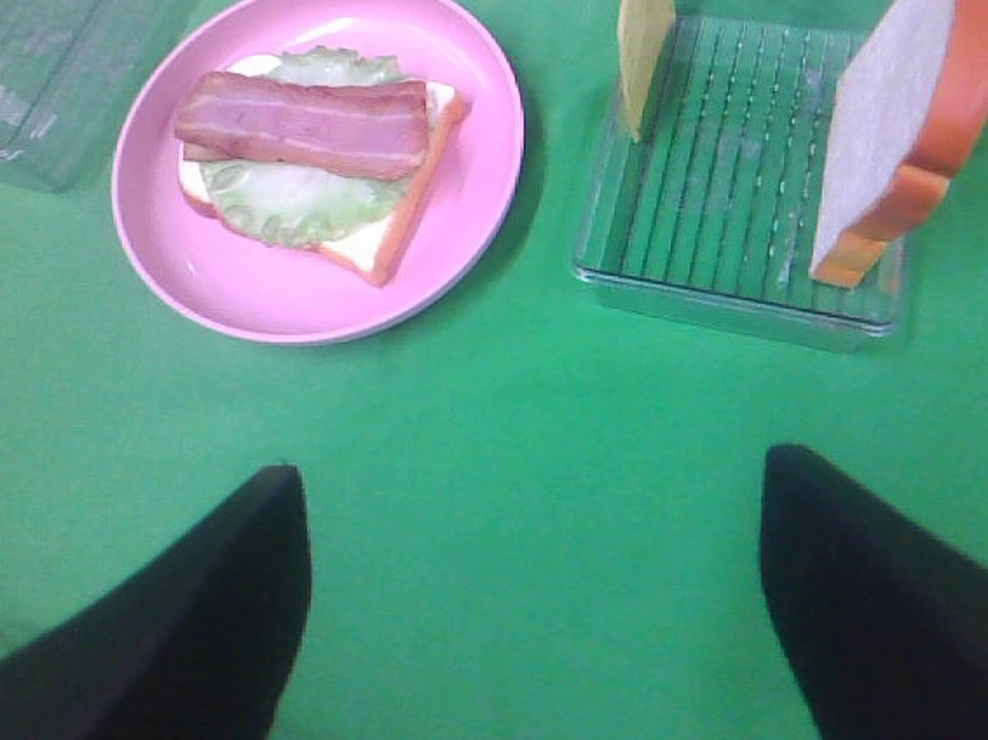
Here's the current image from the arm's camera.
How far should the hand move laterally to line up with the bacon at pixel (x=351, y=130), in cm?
Left 7.6 centimeters
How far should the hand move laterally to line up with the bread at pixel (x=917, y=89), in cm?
Right 13.9 centimeters
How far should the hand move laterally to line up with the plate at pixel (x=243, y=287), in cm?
Left 13.0 centimeters
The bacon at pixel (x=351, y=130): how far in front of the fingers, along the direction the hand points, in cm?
32.8 centimeters
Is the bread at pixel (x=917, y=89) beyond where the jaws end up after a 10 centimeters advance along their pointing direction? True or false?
True
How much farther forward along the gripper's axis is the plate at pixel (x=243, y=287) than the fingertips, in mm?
302 millimeters
